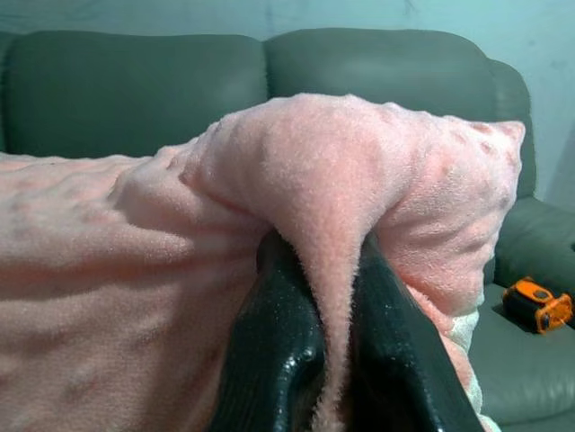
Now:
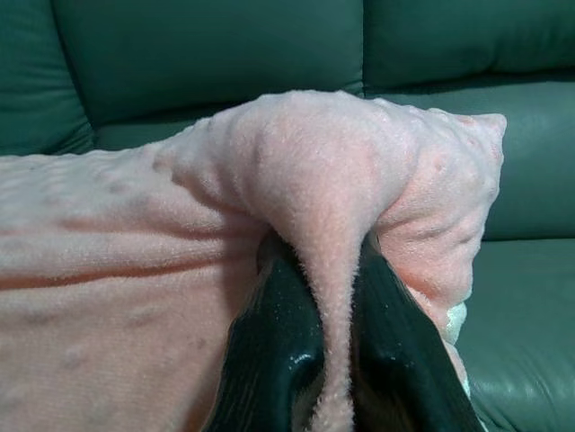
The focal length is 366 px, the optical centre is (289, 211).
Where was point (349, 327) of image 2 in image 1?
on the gripper
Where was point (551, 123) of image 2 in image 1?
hidden
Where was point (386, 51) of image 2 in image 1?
hidden
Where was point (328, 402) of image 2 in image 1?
moved
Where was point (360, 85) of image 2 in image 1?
hidden
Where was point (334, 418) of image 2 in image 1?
moved
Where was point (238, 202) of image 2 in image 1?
moved
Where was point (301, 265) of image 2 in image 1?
on the gripper
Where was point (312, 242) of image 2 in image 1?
moved
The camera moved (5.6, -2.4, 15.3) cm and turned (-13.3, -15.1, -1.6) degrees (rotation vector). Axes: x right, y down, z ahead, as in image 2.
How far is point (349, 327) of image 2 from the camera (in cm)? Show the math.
Match in image 1: it moves with the camera, so can't triangulate
Depth by eye ~ 6.5 cm
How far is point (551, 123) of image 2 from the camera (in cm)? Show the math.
Match in image 1: hidden, so can't triangulate
Depth by eye ~ 57.5 cm
